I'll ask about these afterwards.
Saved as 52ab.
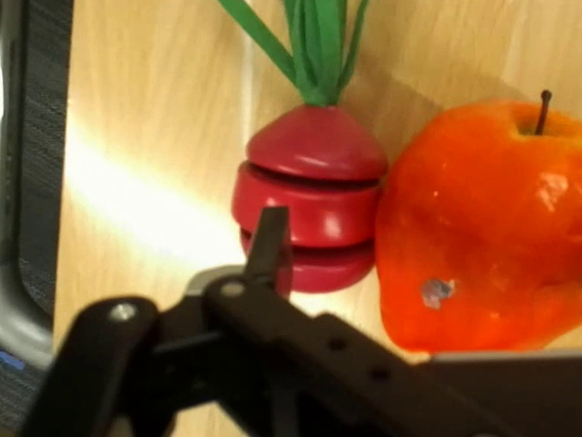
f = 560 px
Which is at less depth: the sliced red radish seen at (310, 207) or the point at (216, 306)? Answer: the point at (216, 306)
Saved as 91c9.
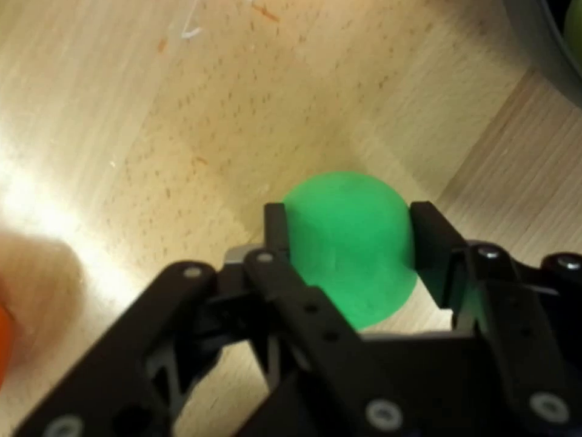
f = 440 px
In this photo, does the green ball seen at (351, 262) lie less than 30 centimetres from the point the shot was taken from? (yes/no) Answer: yes
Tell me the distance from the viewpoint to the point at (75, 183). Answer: I'd estimate 20.7 centimetres.
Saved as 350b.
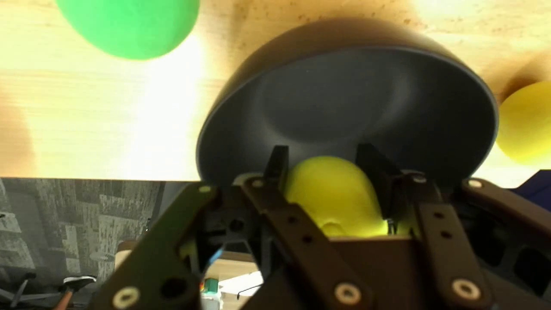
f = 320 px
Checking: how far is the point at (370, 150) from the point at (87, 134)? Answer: ~23.0 centimetres
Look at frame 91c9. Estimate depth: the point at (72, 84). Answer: 19.9 centimetres, roughly.
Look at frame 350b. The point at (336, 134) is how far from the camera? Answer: Somewhere near 25.4 centimetres.
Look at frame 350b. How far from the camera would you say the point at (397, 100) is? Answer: About 22.5 centimetres from the camera.
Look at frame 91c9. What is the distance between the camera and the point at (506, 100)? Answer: I'd say 19.3 centimetres.
